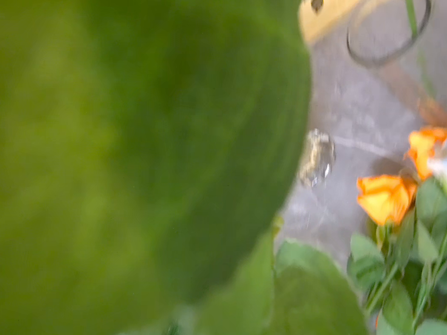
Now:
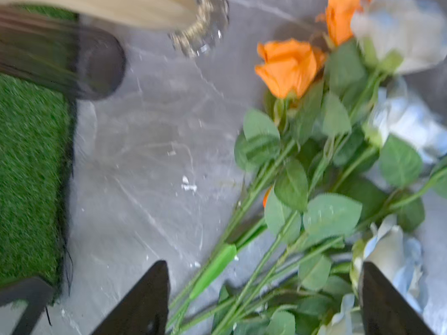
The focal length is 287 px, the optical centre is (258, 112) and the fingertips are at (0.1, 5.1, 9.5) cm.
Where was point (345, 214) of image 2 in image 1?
out of view
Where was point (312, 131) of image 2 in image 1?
[410, 257]
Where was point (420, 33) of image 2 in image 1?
out of view
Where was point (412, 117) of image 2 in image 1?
out of view
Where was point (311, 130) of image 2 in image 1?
[409, 255]
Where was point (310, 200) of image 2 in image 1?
[418, 326]
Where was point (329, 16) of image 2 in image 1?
[412, 156]
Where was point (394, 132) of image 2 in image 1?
out of view
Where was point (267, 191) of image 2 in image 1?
[377, 313]
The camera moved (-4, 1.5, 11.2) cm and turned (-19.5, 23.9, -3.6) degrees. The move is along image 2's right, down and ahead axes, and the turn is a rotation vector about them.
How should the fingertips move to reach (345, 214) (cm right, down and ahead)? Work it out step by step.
Same point in image 1: out of view, so can't triangulate
Estimated depth ≈ 25.3 cm
Right of the camera ≈ 7.6 cm
Down from the camera ≈ 8.4 cm
Offset = (right, down, depth) - fingertips = (7.6, 8.4, 25.3) - (0.1, 5.1, 9.5) = (7.5, 3.3, 15.8) cm
If I closed now, would that point be between the fingertips? no
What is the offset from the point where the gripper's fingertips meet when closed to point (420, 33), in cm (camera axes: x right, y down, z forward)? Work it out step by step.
Same point in image 1: out of view, so can't triangulate
Estimated depth ≈ 22.7 cm
Right of the camera ≈ 12.8 cm
Down from the camera ≈ -5.8 cm
Offset = (right, down, depth) - fingertips = (12.8, -5.8, 22.7) - (0.1, 5.1, 9.5) = (12.7, -10.9, 13.2) cm
If I closed now, would that point be between the fingertips? no
